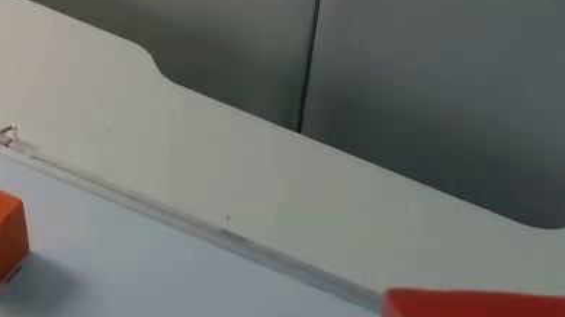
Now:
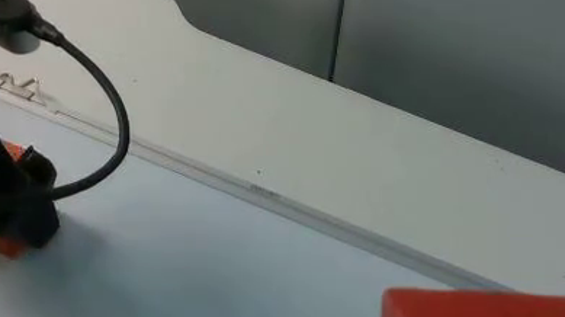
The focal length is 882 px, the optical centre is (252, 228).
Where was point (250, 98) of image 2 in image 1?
[220, 146]
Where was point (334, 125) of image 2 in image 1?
[301, 174]
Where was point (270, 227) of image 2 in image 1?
[238, 270]
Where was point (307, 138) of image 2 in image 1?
[274, 186]
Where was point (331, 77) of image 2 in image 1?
[299, 129]
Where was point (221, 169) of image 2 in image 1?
[191, 214]
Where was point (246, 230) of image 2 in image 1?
[214, 272]
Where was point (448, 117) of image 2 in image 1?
[409, 168]
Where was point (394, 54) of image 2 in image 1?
[358, 108]
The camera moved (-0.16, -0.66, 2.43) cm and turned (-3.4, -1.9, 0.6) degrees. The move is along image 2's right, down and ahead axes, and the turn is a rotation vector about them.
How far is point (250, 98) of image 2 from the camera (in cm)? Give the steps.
Match in image 1: (220, 146)
Lens distortion: small
Without the rotation = (220, 146) rotated by (3.4, 1.9, -0.6) degrees = (248, 93)
Shift in y = 93 - 98 = -5 px, too small to triangulate
Estimated depth ≈ 70.9 cm
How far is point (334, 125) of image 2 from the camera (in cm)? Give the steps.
Match in image 1: (301, 174)
Lens distortion: small
Without the rotation = (301, 174) rotated by (3.4, 1.9, -0.6) degrees = (330, 120)
Shift in y = 120 - 125 = -5 px, too small to triangulate
Estimated depth ≈ 69.4 cm
